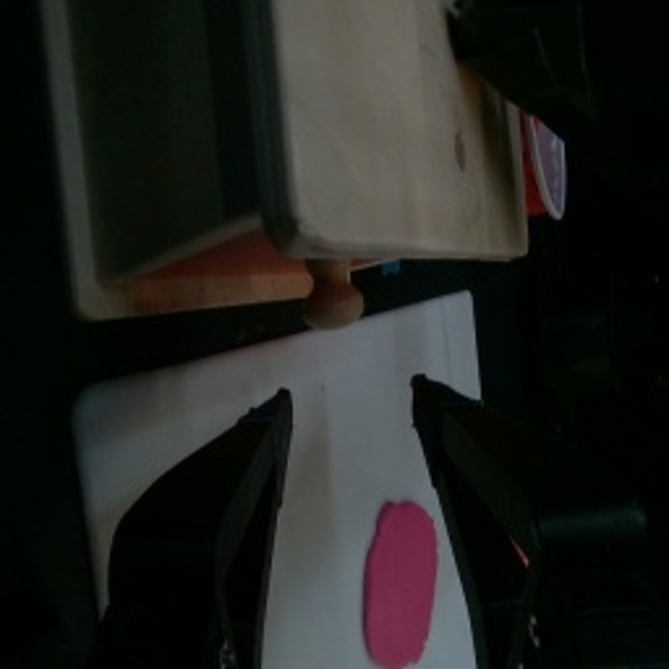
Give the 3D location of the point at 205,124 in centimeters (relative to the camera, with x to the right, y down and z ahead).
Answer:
(-2.9, -3.5, 9.1)

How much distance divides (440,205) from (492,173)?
0.050 metres

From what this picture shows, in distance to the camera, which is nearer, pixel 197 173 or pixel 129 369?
pixel 197 173

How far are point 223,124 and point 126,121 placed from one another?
0.043m

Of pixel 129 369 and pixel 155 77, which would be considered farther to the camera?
pixel 129 369

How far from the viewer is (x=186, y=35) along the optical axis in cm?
9.2

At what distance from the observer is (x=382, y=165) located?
8.8 centimetres

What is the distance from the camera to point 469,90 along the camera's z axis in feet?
0.436

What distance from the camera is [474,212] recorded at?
5.18 inches

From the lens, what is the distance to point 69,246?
0.422 feet

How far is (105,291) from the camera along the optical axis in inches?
5.34

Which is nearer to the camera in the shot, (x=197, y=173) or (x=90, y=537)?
(x=197, y=173)

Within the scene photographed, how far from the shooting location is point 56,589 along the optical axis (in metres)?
0.129

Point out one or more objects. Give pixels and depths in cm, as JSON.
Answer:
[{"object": "drawer knob", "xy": [327, 293], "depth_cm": 15.0}]

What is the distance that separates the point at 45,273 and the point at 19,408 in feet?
0.108

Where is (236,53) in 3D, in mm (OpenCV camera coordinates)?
(-20, -42, 81)

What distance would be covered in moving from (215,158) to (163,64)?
0.027 m

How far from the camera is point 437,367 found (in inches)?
13.10
